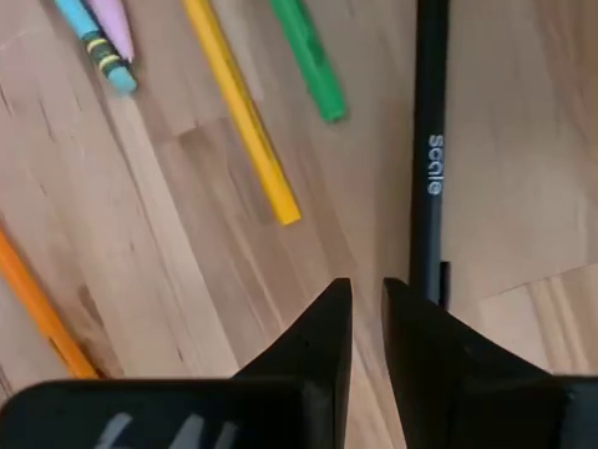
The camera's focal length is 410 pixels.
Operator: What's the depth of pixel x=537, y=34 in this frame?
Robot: approximately 0.121 m
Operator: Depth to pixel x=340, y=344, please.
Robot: approximately 0.069 m
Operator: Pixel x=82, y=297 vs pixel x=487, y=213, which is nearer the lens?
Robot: pixel x=487, y=213
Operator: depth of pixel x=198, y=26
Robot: approximately 0.136 m
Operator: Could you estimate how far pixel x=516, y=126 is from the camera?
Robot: approximately 0.126 m
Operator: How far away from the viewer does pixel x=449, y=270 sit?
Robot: approximately 0.133 m
